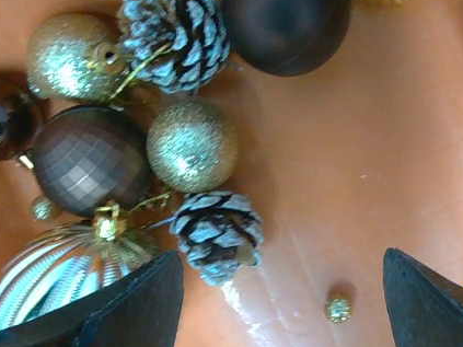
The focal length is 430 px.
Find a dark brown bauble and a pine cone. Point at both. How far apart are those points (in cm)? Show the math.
Dark brown bauble: at (287, 4), depth ≈ 14.2 cm
Pine cone: at (173, 10), depth ≈ 15.0 cm
Gap across the image ≈ 4.0 cm
Depth gap = 15.0 - 14.2 = 0.8 cm
Distance = √(gap across the image² + depth gap²) = √(4.0² + 0.8²) = 4.1 cm
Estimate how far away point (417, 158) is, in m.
0.194
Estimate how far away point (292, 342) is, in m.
0.222
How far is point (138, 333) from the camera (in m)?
0.104
